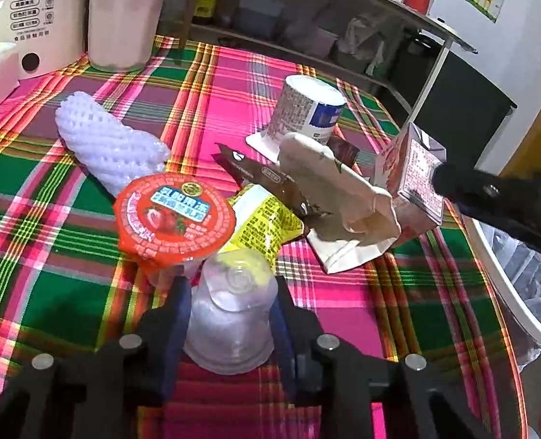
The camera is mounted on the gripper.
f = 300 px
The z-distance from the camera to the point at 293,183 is 7.3 inches.
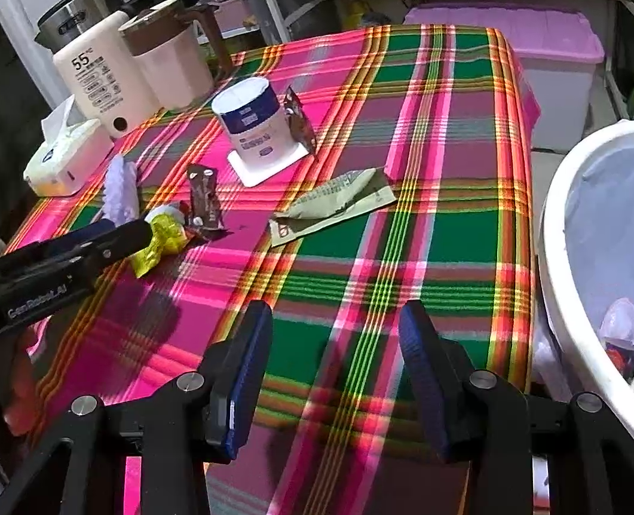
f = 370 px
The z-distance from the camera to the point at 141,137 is 15.9 inches.
